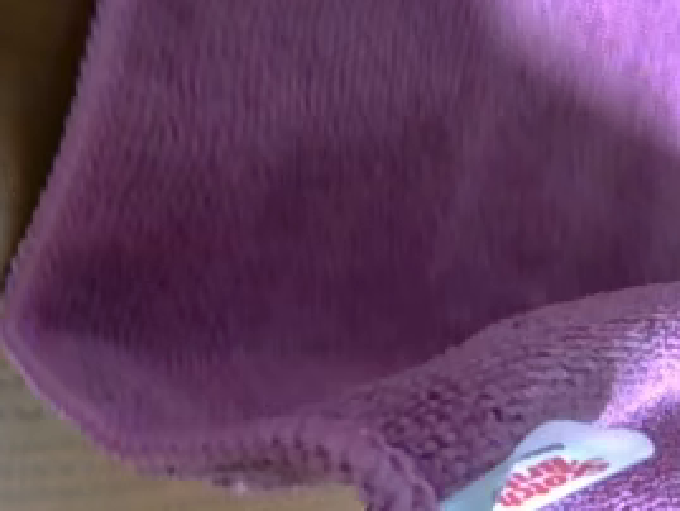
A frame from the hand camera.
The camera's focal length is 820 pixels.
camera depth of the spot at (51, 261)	12.2 centimeters
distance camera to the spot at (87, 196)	12.2 centimeters
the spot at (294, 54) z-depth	13.4 centimeters
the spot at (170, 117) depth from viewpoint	12.5 centimeters
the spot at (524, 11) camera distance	15.6 centimeters
